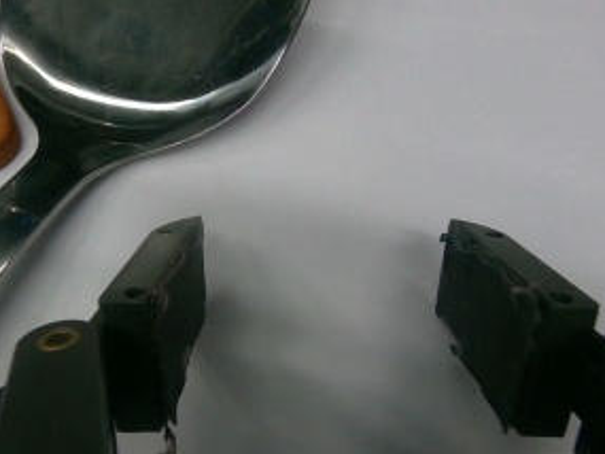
Input: distance from camera to the surface at (567, 302) in centimeters?
Output: 7.1 centimetres
Input: distance from camera to the surface at (317, 446) in centimeters?
Output: 10.4 centimetres
Input: distance from camera to the surface at (232, 317) in centimeters?
Output: 11.7 centimetres
Input: distance from camera to the surface at (425, 90) in centimeters?
Output: 16.2 centimetres
Input: distance from camera to the surface at (453, 168) in centimeters?
Output: 14.6 centimetres
Input: distance from camera to the surface at (192, 7) in centimeters?
Output: 15.3 centimetres
Input: What's the camera's distance to the surface at (145, 58) in centimeters?
Output: 14.6 centimetres
